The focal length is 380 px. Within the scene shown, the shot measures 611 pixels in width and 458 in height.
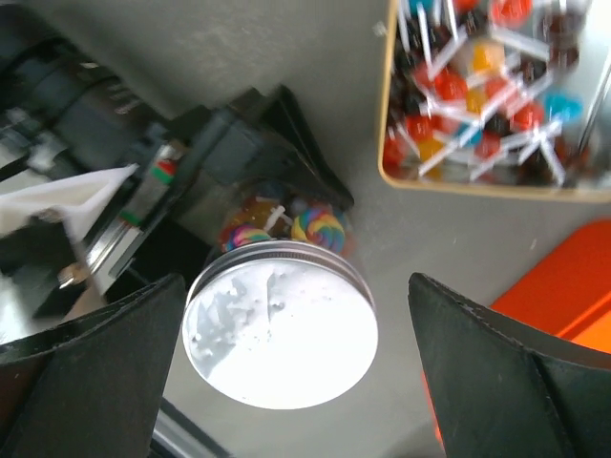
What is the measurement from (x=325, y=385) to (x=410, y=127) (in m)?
0.14

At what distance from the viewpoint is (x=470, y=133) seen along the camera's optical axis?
0.19m

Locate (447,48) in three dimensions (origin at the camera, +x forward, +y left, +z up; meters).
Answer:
(0.180, -0.069, 0.090)

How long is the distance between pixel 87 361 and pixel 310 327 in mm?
92

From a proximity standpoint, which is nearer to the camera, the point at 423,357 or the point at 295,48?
the point at 423,357

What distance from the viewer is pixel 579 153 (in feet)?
0.65

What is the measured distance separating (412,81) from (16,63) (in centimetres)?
17.3

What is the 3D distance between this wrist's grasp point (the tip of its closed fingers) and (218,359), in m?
0.05

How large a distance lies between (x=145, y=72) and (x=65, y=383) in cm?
18.5

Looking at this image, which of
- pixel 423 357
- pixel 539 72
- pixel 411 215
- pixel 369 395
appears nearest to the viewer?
pixel 423 357

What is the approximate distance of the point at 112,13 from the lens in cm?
19.5

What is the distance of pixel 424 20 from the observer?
17.6 centimetres

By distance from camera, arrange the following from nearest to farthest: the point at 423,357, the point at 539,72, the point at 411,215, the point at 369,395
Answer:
the point at 423,357 → the point at 539,72 → the point at 411,215 → the point at 369,395

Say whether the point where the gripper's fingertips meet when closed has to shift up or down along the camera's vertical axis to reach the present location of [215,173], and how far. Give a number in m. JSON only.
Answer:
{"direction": "up", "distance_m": 0.041}

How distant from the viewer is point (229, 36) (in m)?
0.20

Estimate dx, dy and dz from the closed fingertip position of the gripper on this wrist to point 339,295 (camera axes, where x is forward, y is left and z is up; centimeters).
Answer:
(0.1, -1.7, -0.5)

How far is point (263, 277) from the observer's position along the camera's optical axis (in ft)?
0.48

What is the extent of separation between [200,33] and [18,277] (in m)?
0.16

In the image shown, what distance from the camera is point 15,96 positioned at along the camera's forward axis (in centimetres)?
14.5

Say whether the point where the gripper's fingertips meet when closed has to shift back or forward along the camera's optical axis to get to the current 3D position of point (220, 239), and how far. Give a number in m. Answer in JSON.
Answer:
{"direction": "forward", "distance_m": 0.054}

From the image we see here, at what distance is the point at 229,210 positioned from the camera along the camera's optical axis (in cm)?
24.5

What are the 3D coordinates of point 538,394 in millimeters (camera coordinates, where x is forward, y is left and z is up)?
(67, -42, -30)

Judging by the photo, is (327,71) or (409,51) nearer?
(409,51)

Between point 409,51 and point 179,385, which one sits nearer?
point 409,51

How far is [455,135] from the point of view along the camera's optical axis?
7.86 inches

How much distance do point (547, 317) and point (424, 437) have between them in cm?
19.1

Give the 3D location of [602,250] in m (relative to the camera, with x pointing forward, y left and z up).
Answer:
(0.219, -0.177, -0.011)
